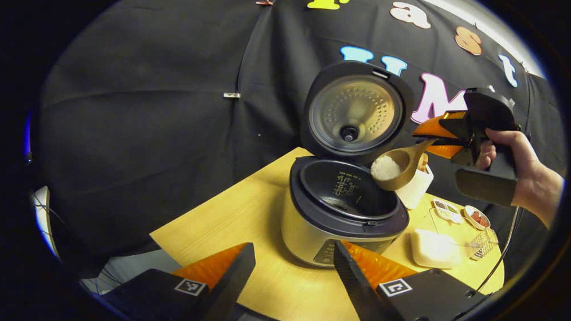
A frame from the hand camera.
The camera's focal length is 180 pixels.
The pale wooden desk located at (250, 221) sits 38 cm from the camera.
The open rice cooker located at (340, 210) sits 24 cm from the camera.
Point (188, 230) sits 31 cm from the camera.
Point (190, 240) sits 29 cm from the camera.
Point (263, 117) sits 92 cm from the camera.
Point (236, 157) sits 99 cm from the camera.
